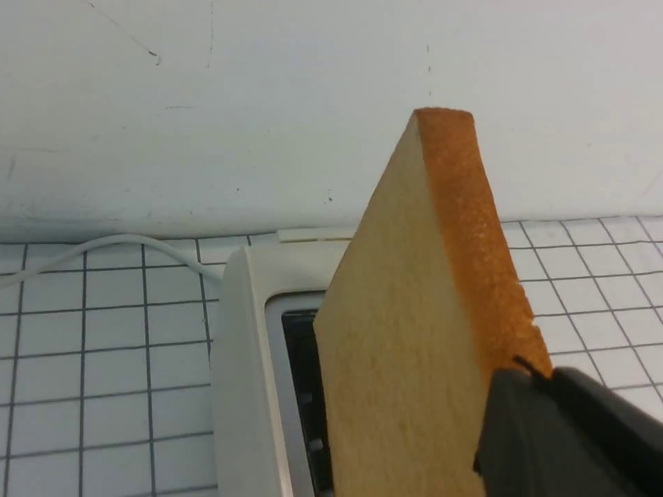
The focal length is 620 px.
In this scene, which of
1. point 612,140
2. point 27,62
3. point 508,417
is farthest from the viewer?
point 612,140

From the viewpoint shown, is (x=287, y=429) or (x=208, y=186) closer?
(x=287, y=429)

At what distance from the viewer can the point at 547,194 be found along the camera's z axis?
64.1 centimetres

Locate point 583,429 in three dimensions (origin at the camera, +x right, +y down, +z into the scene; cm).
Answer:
(3.8, 2.7, 9.6)

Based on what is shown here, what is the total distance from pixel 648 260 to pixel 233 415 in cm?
50.6

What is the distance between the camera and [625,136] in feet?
1.954

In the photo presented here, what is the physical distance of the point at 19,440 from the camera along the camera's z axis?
424 millimetres

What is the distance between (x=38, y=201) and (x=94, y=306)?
101 mm

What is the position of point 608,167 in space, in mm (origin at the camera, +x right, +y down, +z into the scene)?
(268, -79, 629)

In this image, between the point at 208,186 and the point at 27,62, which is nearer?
the point at 27,62

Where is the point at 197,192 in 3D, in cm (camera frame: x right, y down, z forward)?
(-11.7, -4.9, 54.0)

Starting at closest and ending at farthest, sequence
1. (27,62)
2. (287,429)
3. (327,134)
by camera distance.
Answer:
(287,429) → (27,62) → (327,134)

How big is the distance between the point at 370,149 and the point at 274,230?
127 mm

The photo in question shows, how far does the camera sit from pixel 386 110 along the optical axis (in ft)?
1.661

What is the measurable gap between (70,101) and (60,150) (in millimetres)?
51

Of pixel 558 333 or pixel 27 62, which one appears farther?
pixel 558 333

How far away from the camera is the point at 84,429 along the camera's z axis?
0.440 meters

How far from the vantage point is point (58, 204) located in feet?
1.707

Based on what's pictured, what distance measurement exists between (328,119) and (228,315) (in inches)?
8.05

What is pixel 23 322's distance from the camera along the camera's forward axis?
1.584ft

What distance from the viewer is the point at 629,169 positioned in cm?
63.8

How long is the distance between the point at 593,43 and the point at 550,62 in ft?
0.109

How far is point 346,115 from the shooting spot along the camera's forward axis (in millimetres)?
503
